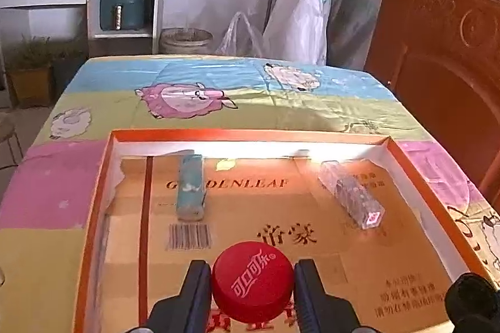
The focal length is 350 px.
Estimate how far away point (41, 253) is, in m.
0.225
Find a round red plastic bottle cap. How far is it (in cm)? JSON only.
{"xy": [253, 283], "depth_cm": 11.6}
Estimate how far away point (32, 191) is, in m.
0.272
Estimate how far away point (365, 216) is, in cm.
28.4
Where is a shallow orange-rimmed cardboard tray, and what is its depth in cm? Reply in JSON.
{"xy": [93, 238], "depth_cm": 22.5}
